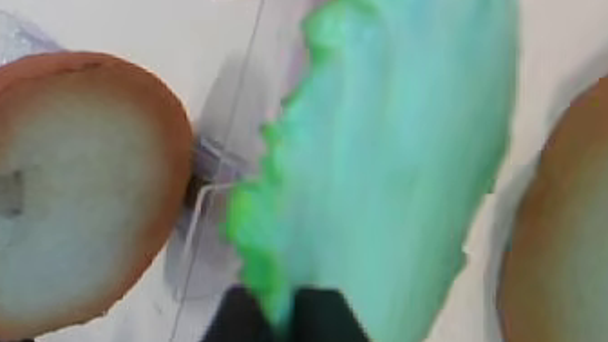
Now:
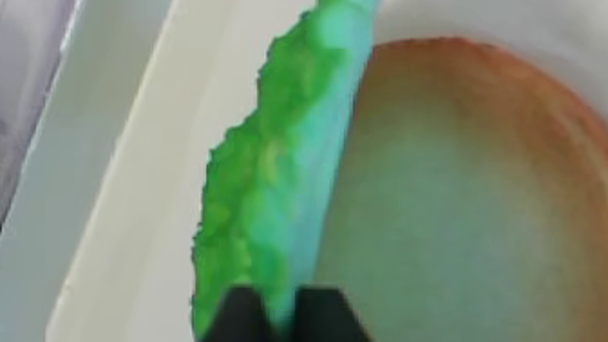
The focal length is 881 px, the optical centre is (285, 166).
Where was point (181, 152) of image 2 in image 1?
hidden
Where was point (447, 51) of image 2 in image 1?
out of view
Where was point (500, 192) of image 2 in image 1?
out of view
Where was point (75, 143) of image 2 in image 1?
hidden
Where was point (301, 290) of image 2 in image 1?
on the gripper
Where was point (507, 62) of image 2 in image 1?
out of view
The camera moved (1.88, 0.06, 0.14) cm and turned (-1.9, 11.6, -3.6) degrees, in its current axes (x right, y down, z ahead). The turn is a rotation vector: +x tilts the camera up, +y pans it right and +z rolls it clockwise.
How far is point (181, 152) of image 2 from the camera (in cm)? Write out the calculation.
Same point in image 1: hidden, so can't triangulate
Depth by eye ≈ 25.2 cm
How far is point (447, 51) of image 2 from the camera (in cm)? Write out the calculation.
Same point in image 1: out of view, so can't triangulate
Depth by eye ≈ 19.1 cm
